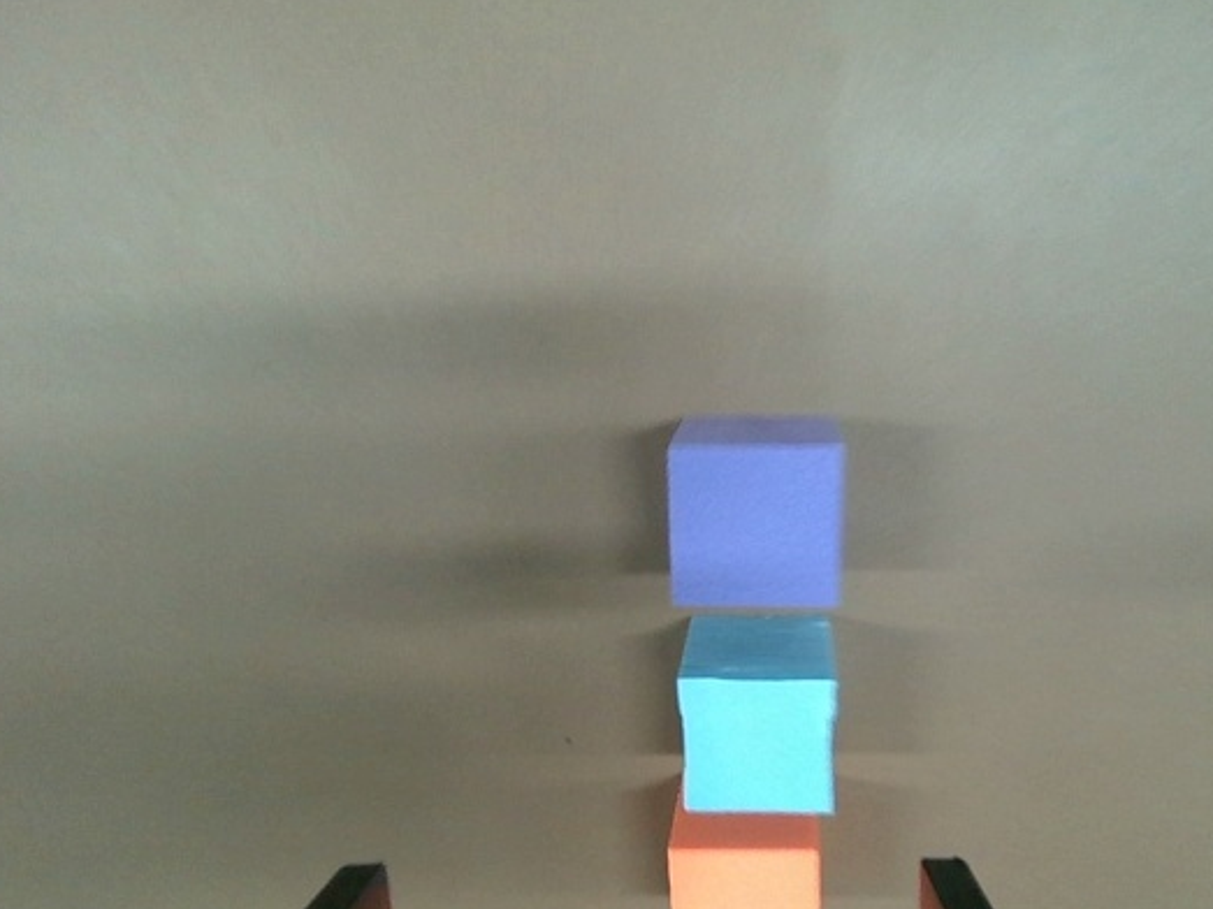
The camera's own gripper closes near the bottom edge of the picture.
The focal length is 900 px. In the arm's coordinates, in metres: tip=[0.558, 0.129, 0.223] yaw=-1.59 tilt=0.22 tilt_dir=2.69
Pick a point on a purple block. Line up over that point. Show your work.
Purple block: at (759, 511)
Where the gripper would land: (723, 571)
Gap right in the image ≈ 0.013 m
Gap up in the image ≈ 0.023 m
Image right, in the arm's axes = (cos(yaw), sin(yaw)) = (cos(-1.59), sin(-1.59)) = (-0.019, -1.000)
Image up, in the arm's axes = (-sin(yaw), cos(yaw)) = (1.000, -0.019)
Move = gap right * image right + gap up * image up = 0.013 * (-0.019, -1.000) + 0.023 * (1.000, -0.019) = (0.023, -0.013) m
New position = tip + move = (0.558, 0.129) + (0.023, -0.013) = (0.581, 0.116) m
Distance to move = sqrt(0.023^2 + (-0.013)^2) = 0.026 m
Already lined up (within 0.02 m)? 0.026 >= 0.02, so no
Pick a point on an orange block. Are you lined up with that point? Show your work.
Orange block: at (745, 905)
Where the gripper would land: (723, 571)
Gap right in the image ≈ 0.008 m
Gap up in the image ≈ -0.147 m
Image right, in the arm's axes = (cos(yaw), sin(yaw)) = (cos(-1.59), sin(-1.59)) = (-0.019, -1.000)
Image up, in the arm's axes = (-sin(yaw), cos(yaw)) = (1.000, -0.019)
Move = gap right * image right + gap up * image up = 0.008 * (-0.019, -1.000) + (-0.147) * (1.000, -0.019) = (-0.147, -0.005) m
New position = tip + move = (0.558, 0.129) + (-0.147, -0.005) = (0.411, 0.124) m
Distance to move = sqrt((-0.147)^2 + (-0.005)^2) = 0.147 m
Lined up (within 0.02 m)? 0.147 >= 0.02, so no
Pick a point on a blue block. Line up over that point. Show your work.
Blue block: at (759, 715)
Where the gripper would land: (723, 571)
Gap right in the image ≈ 0.013 m
Gap up in the image ≈ -0.058 m
Image right, in the arm's axes = (cos(yaw), sin(yaw)) = (cos(-1.59), sin(-1.59)) = (-0.019, -1.000)
Image up, in the arm's axes = (-sin(yaw), cos(yaw)) = (1.000, -0.019)
Move = gap right * image right + gap up * image up = 0.013 * (-0.019, -1.000) + (-0.058) * (1.000, -0.019) = (-0.058, -0.012) m
New position = tip + move = (0.558, 0.129) + (-0.058, -0.012) = (0.500, 0.117) m
Distance to move = sqrt((-0.058)^2 + (-0.012)^2) = 0.059 m
Already lined up (within 0.02 m)? 0.059 >= 0.02, so no
